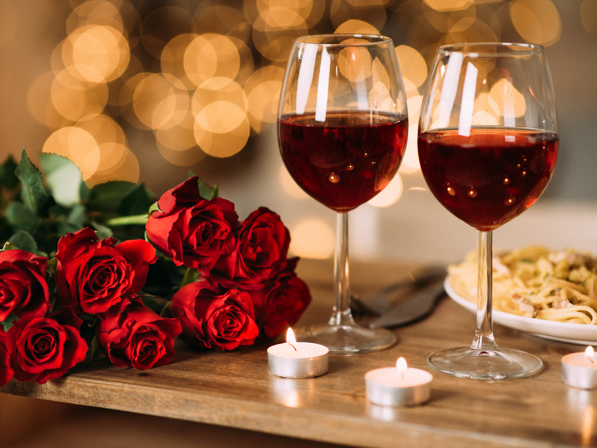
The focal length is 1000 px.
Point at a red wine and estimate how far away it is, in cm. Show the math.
Pixel: (487, 172)
Opposite edges: (423, 173), (551, 169)
Span in pixels = √((551 − 423)² + (173 − 169)²) = 128 px
Actual span ≈ 7.8 cm
Depth = focal length × actual span ÷ span in pixels = 1000 × 7.8 ÷ 128 = 60.9 cm
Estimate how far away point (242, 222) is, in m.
0.683
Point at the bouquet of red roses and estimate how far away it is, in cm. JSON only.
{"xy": [87, 278], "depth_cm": 62.1}
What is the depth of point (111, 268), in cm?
63.0
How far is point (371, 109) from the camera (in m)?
0.663
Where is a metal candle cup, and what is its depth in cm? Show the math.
Pixel: (398, 385)
Opposite edges: (365, 385), (430, 385)
Span in pixels = 430 − 365 = 65 px
Actual span ≈ 3.7 cm
Depth = focal length × actual span ÷ span in pixels = 1000 × 3.7 ÷ 65 = 56.9 cm
